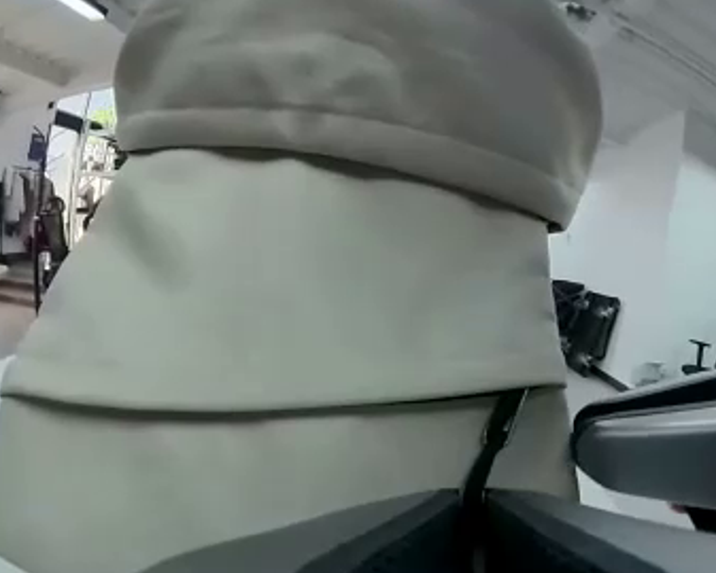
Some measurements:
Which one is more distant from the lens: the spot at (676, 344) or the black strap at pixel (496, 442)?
spot at (676, 344)
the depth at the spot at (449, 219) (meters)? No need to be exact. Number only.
0.14
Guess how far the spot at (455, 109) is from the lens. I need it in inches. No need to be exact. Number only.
5
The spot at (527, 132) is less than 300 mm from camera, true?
yes
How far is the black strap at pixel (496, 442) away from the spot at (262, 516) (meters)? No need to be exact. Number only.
0.09
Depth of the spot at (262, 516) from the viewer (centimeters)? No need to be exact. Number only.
11
